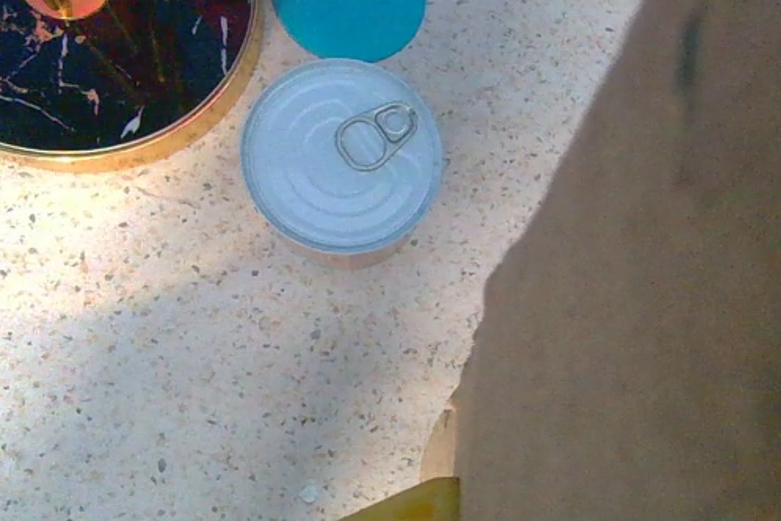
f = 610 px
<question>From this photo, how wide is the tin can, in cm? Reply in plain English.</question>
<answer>Roughly 7.5 centimeters.</answer>
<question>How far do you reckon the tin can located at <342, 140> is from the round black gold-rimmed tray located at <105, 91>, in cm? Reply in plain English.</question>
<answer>Roughly 10.9 centimeters in a straight line.</answer>
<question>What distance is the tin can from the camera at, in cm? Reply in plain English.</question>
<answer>Close to 23.1 centimeters.</answer>
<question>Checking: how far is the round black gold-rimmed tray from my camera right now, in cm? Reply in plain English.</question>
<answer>The round black gold-rimmed tray sits about 25.2 centimeters away.</answer>
